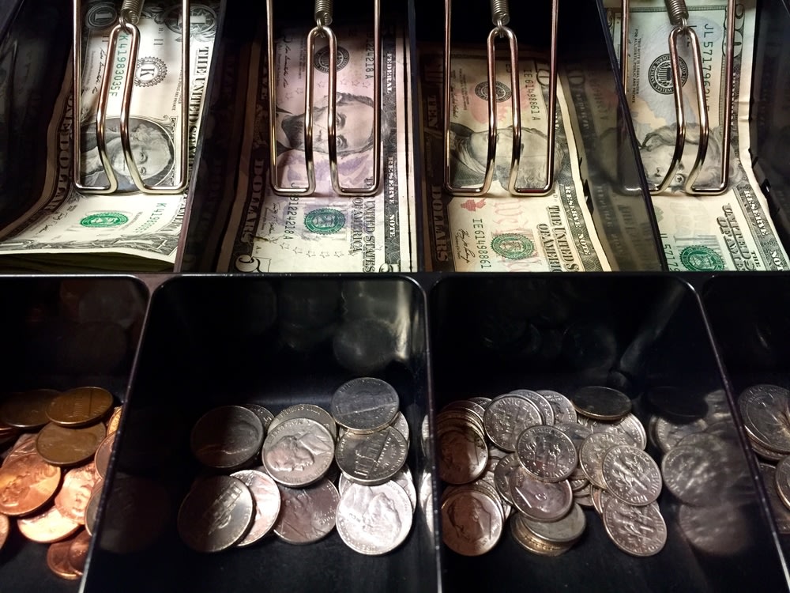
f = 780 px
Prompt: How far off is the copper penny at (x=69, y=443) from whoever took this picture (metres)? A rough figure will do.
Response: about 0.21 metres

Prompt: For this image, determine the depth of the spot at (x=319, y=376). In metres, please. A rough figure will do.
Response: about 0.23 metres

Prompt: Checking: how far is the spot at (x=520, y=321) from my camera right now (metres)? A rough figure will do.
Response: about 0.22 metres

